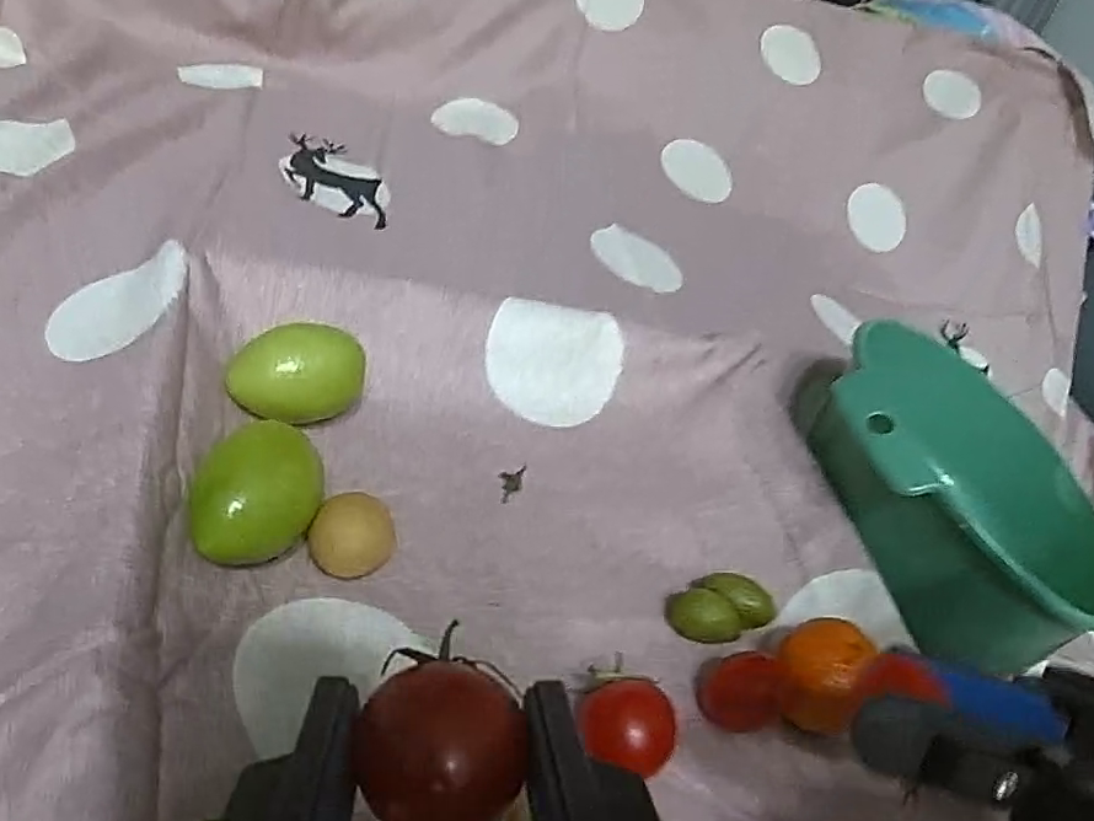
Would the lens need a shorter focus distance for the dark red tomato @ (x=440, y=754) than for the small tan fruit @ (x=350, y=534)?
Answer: yes
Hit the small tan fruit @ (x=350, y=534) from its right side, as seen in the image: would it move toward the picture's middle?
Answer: no
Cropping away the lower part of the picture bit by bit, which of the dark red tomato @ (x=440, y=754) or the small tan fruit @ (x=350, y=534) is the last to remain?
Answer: the small tan fruit
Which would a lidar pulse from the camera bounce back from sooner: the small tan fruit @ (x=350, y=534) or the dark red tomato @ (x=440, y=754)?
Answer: the dark red tomato
